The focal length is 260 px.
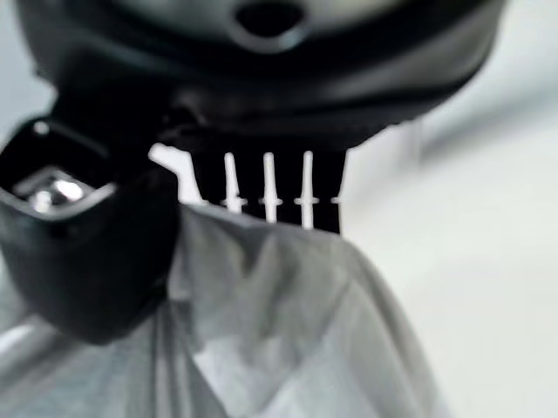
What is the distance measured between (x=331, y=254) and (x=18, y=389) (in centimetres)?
13.9

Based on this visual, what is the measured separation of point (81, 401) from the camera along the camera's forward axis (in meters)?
0.087

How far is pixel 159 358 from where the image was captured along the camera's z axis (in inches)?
3.47

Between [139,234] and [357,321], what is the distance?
0.079 m

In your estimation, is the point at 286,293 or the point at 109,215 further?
the point at 286,293

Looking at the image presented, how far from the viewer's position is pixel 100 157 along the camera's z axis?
0.062m

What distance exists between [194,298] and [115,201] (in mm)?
40

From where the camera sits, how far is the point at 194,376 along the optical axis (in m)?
0.092

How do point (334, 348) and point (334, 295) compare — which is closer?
point (334, 295)

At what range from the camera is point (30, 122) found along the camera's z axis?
61 millimetres

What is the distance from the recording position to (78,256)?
0.207 feet

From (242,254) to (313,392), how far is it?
0.291 feet

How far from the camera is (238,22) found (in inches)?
1.78

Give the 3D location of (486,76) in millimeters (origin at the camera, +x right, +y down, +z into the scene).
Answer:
(415, -285, 522)

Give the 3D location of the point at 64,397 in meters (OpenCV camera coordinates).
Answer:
(-0.070, 0.059, 0.086)

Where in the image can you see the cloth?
(287, 331)

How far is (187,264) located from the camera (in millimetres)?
87

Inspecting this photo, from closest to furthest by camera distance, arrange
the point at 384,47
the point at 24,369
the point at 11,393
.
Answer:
1. the point at 384,47
2. the point at 24,369
3. the point at 11,393
